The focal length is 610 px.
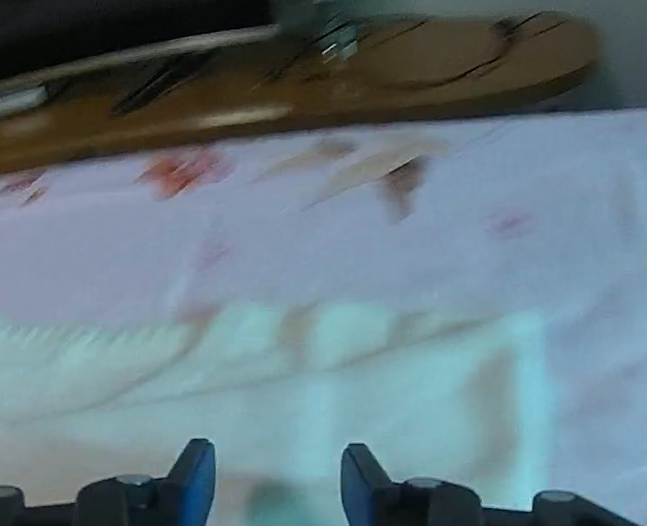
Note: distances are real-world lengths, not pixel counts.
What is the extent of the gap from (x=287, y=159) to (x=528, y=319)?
0.223 meters

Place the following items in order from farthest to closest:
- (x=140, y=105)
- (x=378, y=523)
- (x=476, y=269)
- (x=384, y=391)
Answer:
(x=140, y=105) → (x=476, y=269) → (x=384, y=391) → (x=378, y=523)

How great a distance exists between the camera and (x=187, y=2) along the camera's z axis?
0.817m

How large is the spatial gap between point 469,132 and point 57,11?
2.334 ft

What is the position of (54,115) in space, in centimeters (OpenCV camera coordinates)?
(-42.2, -24.2, 88.9)

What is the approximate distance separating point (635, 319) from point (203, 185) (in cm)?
27.6

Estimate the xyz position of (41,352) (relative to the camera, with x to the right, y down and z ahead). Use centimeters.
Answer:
(-13.6, 4.2, 27.3)

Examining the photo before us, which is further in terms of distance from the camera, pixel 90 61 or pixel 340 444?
pixel 90 61

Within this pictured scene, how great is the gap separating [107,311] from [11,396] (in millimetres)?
70

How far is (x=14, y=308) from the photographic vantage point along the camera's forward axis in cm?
31.1

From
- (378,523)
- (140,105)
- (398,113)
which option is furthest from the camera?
(140,105)

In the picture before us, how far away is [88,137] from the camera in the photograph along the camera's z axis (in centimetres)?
78.2

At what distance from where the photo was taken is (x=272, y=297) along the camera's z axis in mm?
291

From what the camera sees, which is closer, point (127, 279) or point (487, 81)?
point (127, 279)

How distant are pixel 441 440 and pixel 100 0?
33.49 inches

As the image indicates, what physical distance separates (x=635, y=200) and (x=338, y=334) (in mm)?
206

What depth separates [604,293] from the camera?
264mm

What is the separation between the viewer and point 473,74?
0.788 m

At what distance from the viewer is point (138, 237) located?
0.356m

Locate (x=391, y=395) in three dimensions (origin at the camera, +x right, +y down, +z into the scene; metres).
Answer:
(0.025, 0.048, 0.217)

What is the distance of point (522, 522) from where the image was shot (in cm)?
8.9

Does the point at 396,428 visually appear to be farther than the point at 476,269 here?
No

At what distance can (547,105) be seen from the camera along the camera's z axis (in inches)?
30.77
